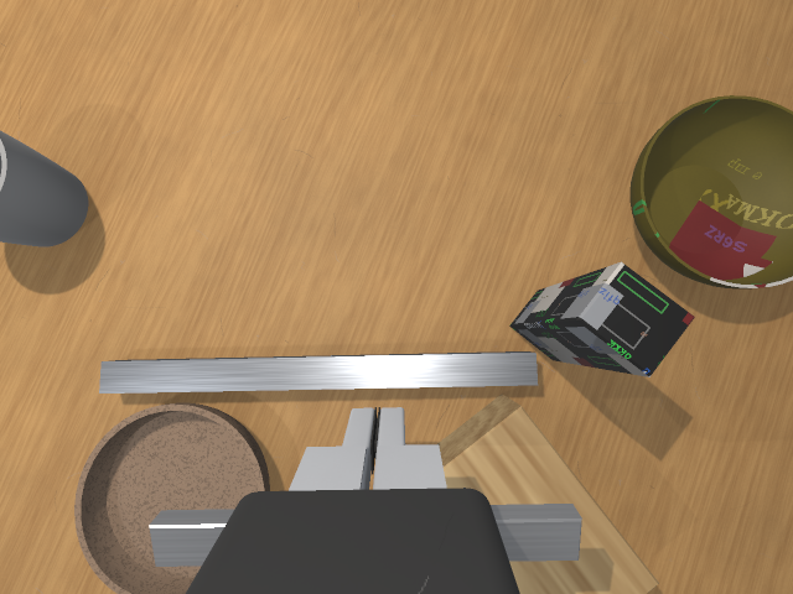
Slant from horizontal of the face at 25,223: 86 degrees
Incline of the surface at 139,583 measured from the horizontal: 82 degrees
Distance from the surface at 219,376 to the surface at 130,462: 0.066 meters
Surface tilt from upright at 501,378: 90 degrees
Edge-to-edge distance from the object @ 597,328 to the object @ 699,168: 0.042 meters
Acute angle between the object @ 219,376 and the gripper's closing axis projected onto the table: 0 degrees
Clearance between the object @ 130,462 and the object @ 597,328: 0.139 meters
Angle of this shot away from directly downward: 6 degrees
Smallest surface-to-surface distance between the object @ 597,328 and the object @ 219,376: 0.004 meters
